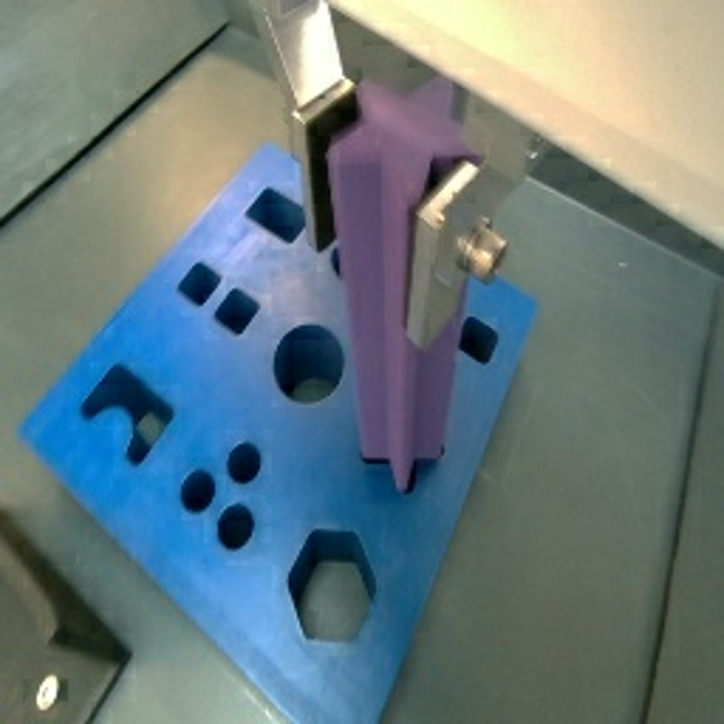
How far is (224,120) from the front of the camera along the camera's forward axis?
44.7 centimetres

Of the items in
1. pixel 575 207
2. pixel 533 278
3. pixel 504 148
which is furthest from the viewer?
pixel 575 207

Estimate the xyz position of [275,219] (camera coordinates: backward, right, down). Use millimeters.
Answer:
(-346, -61, -84)

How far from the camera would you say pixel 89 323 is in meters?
0.345

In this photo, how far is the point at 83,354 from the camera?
0.268 metres

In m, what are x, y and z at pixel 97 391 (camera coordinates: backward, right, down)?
(-0.262, -0.153, 0.013)

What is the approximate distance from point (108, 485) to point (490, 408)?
215mm

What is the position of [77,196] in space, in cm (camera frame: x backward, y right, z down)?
(-40.3, -25.5, -11.4)

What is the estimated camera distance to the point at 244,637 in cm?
20.6

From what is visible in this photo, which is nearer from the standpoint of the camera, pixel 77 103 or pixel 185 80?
pixel 77 103

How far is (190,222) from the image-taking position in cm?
39.0

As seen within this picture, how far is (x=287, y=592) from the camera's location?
0.705 feet

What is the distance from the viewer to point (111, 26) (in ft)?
1.407

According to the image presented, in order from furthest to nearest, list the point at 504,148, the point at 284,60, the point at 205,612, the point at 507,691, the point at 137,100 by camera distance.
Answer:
1. the point at 137,100
2. the point at 507,691
3. the point at 205,612
4. the point at 284,60
5. the point at 504,148

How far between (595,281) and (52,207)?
47.8 centimetres

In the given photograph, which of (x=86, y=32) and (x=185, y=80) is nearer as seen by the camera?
(x=86, y=32)

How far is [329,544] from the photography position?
0.243 metres

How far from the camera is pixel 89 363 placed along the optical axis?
26.6cm

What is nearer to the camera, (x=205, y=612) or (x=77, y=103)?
(x=205, y=612)

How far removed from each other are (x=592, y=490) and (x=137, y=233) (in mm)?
389

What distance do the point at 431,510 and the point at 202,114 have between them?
385 mm

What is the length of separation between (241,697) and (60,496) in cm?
15.8

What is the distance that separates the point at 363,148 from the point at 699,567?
0.274 meters
